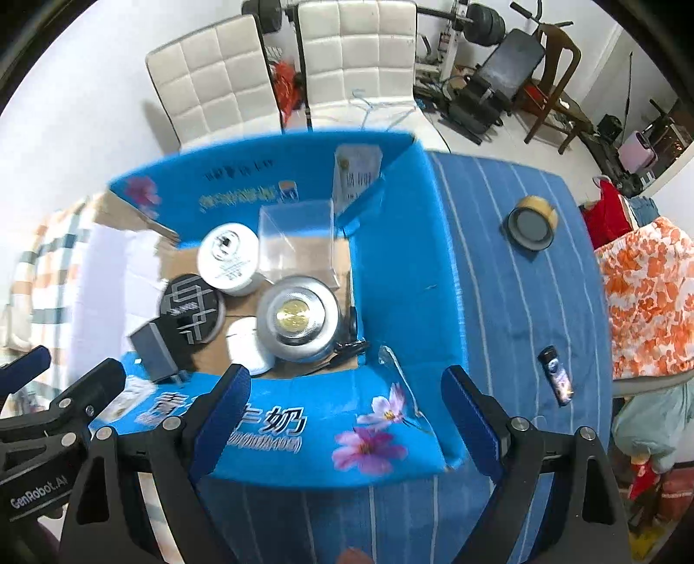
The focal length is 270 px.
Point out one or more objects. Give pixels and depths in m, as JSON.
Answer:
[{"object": "tape roll", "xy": [532, 227], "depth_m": 0.263}, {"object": "small dark tube", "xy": [555, 376], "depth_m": 0.237}, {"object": "blue striped cloth", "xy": [499, 259], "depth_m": 0.284}, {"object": "silver canister", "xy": [297, 316], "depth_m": 0.202}, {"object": "blue cardboard box", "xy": [407, 278], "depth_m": 0.196}]

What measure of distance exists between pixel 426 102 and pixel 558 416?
186.3 centimetres

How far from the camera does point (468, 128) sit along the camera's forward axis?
1.253 meters

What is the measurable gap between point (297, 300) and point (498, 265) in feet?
0.774

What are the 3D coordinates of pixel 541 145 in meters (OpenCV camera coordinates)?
(1.467, -1.120, 1.360)

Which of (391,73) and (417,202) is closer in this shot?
(417,202)

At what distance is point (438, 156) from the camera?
322 millimetres

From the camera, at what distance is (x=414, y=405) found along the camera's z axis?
7.00 inches

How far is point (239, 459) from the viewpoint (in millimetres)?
140

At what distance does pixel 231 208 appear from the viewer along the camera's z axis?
245 millimetres

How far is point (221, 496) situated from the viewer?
206 millimetres

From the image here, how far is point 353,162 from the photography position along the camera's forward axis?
0.695ft

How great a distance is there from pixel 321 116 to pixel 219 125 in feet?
1.255

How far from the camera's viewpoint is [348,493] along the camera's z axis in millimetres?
214

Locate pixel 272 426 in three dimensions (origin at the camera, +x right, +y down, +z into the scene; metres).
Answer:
(-0.056, 0.100, 0.178)

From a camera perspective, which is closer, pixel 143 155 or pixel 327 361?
pixel 327 361

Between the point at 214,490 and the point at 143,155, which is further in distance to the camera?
the point at 143,155

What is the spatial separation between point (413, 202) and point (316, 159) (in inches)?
3.61
